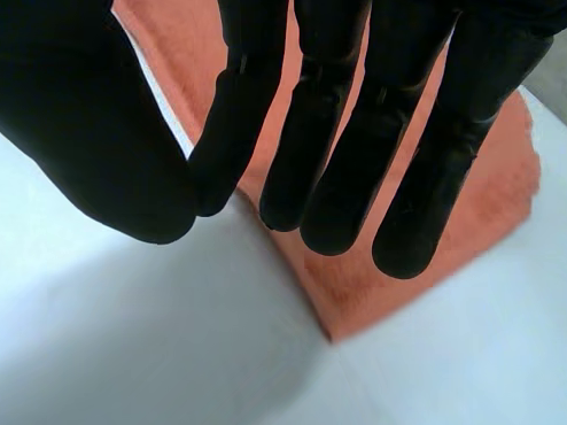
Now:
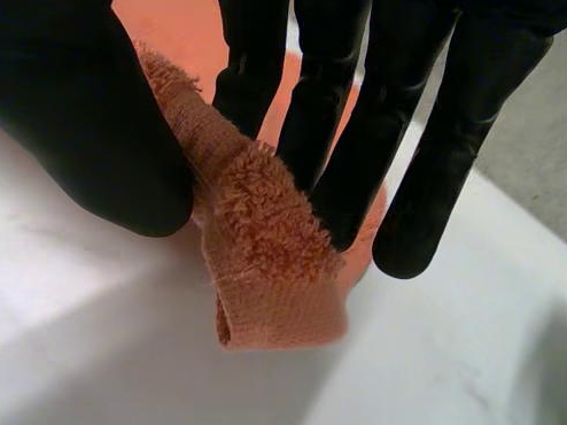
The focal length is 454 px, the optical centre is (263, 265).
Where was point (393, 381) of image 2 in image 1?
[562, 389]
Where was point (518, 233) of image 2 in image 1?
out of view
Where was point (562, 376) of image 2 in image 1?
out of view
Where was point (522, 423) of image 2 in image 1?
out of view
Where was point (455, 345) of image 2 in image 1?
out of view
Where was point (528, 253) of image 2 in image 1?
out of view
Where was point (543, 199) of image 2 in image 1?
out of view
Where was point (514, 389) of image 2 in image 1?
out of view
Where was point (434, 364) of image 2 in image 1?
out of view
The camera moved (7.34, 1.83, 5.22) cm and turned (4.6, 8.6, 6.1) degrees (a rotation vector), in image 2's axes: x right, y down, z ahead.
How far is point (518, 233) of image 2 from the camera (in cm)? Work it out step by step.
In image 1: out of view, so can't triangulate
Depth by eye ≈ 45.9 cm
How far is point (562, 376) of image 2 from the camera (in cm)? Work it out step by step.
In image 1: out of view, so can't triangulate
Depth by eye ≈ 29.2 cm
